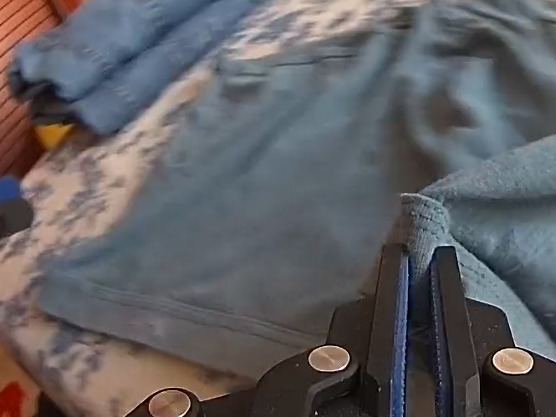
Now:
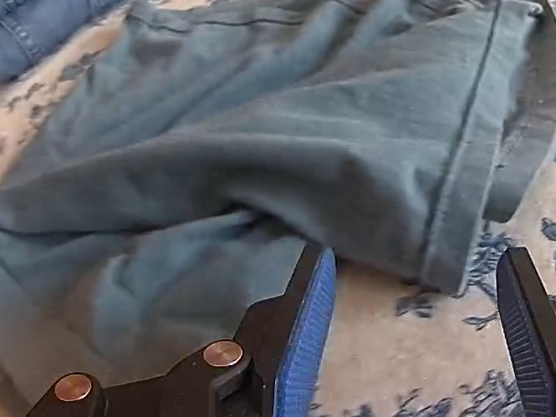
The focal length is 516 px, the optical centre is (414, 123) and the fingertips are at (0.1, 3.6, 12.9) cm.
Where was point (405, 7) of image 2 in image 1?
[438, 30]
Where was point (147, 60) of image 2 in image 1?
[238, 99]
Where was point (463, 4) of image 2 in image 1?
[484, 21]
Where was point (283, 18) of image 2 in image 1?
[342, 53]
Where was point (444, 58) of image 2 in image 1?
[474, 69]
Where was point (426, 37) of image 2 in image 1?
[458, 52]
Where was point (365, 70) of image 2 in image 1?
[413, 84]
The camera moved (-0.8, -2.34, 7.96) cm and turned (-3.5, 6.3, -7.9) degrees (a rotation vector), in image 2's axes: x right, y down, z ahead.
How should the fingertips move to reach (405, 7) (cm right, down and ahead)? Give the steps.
Match in image 1: (438, 30)
Lens distortion: too large to triangulate
Depth ≈ 26.6 cm
Right of the camera = (x - centre x) · depth / focal length = (405 - 414) · 26.6 / 516 = -0.5 cm
Down from the camera = (y - centre y) · depth / focal length = (7 - 123) · 26.6 / 516 = -6.0 cm
Offset = (right, down, depth) - fingertips = (-0.5, -6.0, 26.6) - (0.1, 3.6, 12.9) = (-0.6, -9.6, 13.7) cm
Between the fingers? no
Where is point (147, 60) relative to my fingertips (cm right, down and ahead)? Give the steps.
Match in image 1: (238, 99)
Lens distortion: too large to triangulate
Depth ≈ 27.4 cm
Right of the camera ≈ -15.7 cm
Down from the camera ≈ -3.7 cm
Offset = (right, down, depth) - fingertips = (-15.7, -3.7, 27.4) - (0.1, 3.6, 12.9) = (-15.8, -7.3, 14.5) cm
Between the fingers? no
